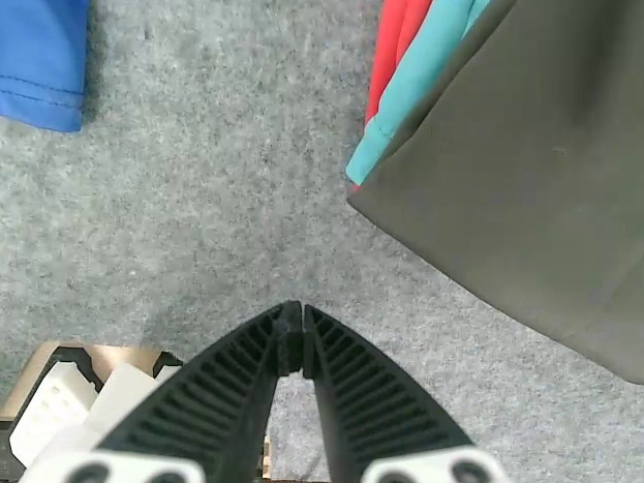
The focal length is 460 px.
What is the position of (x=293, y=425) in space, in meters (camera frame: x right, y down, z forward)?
(-0.017, 0.108, 0.275)

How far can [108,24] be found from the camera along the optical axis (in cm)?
19.7

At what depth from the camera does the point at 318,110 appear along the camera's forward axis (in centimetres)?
21.2

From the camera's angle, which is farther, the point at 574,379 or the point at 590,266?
the point at 574,379

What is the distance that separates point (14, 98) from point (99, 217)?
2.38 inches

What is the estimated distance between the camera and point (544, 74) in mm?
165

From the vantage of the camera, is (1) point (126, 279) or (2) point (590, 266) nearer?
(2) point (590, 266)

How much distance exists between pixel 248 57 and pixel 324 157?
0.054 metres

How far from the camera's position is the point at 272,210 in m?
0.228

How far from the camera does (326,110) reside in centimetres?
21.2

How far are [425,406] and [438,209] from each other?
0.332ft

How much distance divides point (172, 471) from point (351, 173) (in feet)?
0.499

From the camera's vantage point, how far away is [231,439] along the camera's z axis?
0.085m

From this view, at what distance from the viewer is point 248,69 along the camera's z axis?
0.205m

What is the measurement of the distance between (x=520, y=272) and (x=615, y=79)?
7.8 cm

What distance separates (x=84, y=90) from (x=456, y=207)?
166 millimetres

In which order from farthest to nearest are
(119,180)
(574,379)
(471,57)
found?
1. (574,379)
2. (119,180)
3. (471,57)

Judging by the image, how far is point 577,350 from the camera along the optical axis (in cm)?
19.6

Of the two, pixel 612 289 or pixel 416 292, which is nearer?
pixel 612 289

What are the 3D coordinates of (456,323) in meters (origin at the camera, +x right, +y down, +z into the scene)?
(0.074, 0.045, 0.254)

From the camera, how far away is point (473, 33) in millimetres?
169

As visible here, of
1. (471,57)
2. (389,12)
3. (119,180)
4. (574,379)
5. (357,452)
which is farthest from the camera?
(574,379)

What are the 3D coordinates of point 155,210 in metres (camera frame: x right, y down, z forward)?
(-0.080, -0.015, 0.225)
